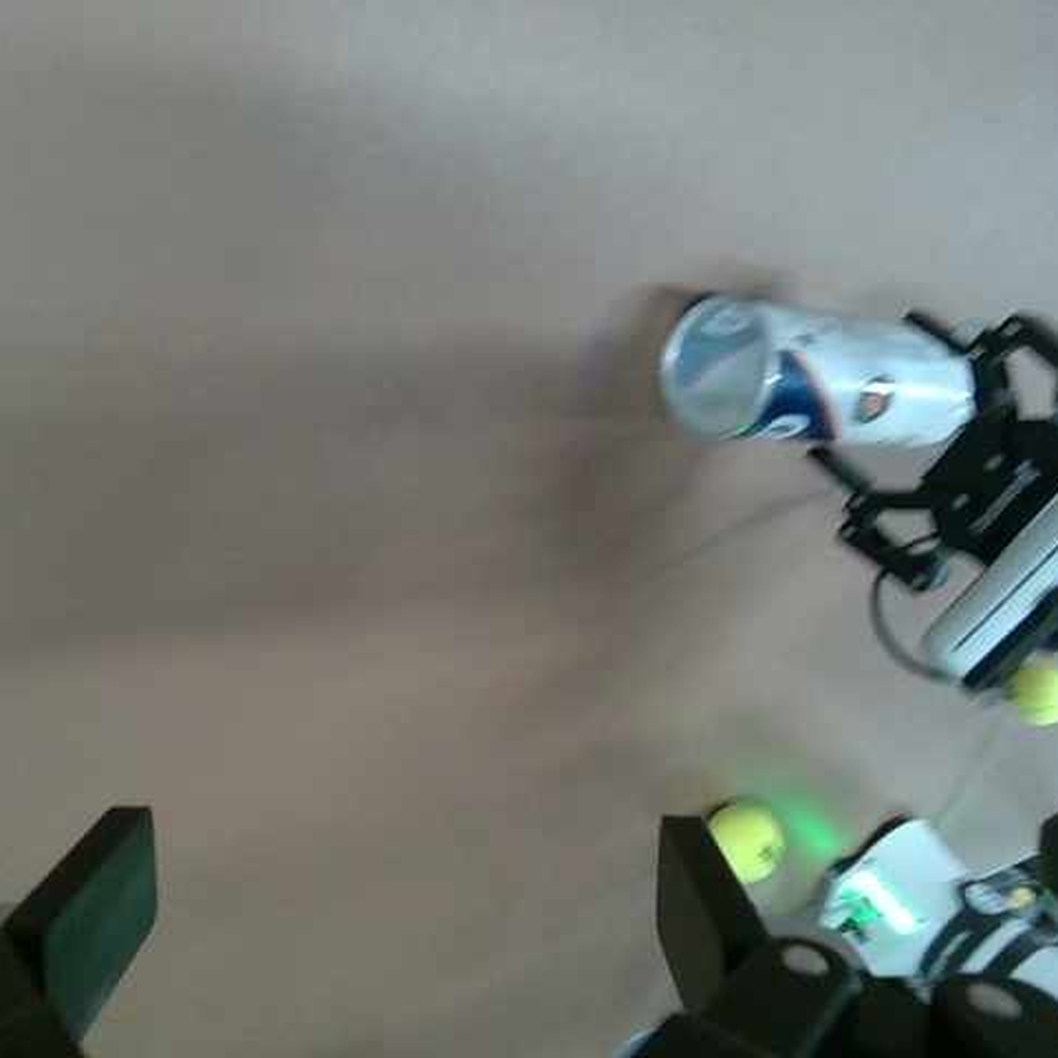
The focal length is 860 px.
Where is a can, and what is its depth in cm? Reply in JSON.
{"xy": [821, 382], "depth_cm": 46.1}
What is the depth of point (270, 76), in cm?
32.4
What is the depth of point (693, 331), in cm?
47.4
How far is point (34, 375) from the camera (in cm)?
33.3
